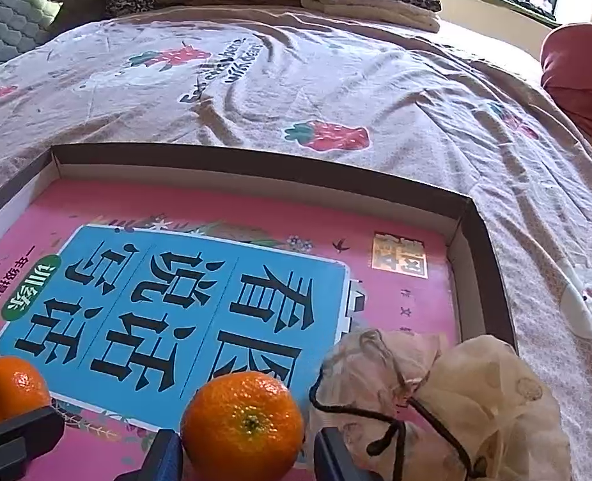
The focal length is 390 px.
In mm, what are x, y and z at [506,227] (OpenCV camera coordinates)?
(158, -19, 268)

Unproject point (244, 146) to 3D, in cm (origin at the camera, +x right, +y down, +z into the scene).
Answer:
(-4.0, -7.7, 31.2)

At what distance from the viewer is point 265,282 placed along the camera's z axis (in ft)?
0.647

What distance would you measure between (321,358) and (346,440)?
0.202 feet

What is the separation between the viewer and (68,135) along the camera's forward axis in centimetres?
31.6

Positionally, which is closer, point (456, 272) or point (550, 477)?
point (550, 477)

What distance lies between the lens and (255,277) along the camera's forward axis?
199 millimetres

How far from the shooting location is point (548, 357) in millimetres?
180

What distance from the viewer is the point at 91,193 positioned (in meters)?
0.252

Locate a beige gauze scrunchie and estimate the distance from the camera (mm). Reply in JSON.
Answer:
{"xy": [473, 422], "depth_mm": 93}

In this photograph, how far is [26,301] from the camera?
175 millimetres

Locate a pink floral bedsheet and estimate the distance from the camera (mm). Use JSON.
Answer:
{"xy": [383, 103], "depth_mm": 404}

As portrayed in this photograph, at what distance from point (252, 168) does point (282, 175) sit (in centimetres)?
2.0

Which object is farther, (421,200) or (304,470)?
(421,200)

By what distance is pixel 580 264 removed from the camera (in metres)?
0.248

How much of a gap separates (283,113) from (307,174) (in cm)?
14.1

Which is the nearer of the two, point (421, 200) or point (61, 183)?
point (421, 200)

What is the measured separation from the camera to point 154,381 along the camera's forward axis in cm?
14.7

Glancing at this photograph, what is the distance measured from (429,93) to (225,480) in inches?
18.42
